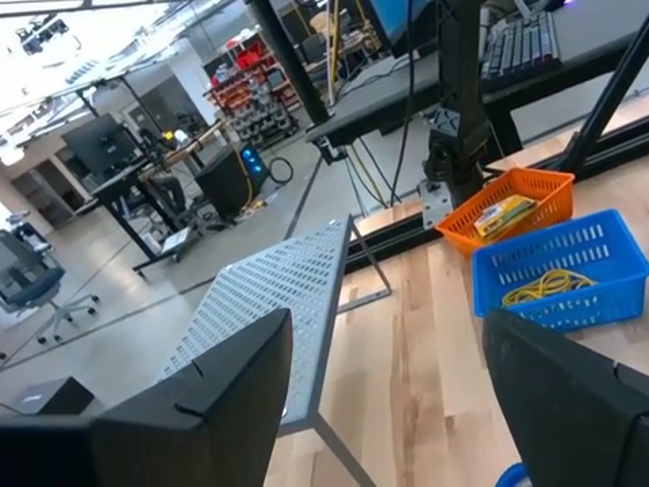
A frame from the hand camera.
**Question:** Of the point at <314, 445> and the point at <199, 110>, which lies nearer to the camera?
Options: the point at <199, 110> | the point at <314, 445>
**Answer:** the point at <314, 445>

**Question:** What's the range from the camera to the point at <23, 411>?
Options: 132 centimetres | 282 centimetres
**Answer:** 282 centimetres

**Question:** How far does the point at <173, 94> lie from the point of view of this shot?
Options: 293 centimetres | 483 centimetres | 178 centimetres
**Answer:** 483 centimetres

